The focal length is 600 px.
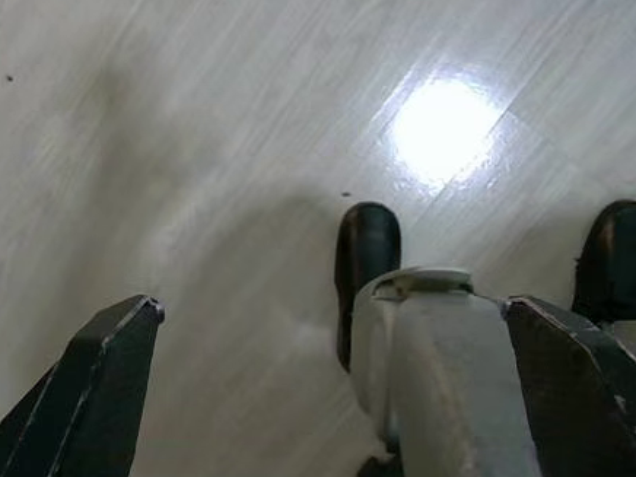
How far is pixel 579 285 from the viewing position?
681 mm

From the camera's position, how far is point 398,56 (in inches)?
24.94

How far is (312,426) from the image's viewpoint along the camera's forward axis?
72.2cm

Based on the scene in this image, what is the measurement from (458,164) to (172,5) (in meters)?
0.354

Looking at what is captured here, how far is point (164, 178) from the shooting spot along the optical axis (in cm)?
65.2

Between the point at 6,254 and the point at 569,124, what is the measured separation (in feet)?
2.109

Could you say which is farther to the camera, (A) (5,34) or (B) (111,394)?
(A) (5,34)

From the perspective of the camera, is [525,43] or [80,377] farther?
[525,43]

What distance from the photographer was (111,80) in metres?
0.633

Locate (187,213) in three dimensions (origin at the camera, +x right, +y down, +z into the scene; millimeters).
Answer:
(-147, -28, 662)

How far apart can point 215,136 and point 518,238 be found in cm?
35.7

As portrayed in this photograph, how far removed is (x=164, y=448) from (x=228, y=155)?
361 mm

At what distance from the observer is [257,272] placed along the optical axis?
677mm

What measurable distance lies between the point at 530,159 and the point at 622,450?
2.041 feet

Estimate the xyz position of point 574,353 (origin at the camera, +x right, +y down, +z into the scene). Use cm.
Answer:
(3.8, 1.7, 9.0)

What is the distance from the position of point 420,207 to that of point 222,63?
26.9 centimetres

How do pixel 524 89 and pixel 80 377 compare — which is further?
pixel 524 89

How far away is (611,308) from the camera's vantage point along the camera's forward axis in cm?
63.2

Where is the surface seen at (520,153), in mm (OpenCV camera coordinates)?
(220, -93, 656)

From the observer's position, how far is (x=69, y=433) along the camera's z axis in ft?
0.231

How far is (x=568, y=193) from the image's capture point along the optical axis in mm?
662
